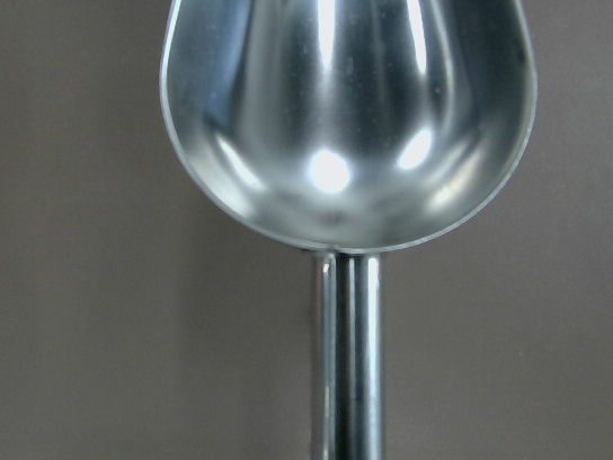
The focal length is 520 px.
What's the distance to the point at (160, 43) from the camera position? 29.9 cm
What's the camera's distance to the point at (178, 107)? 13.6 cm
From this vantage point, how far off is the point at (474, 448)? 32.5 cm
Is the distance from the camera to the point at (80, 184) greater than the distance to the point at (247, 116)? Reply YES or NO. YES
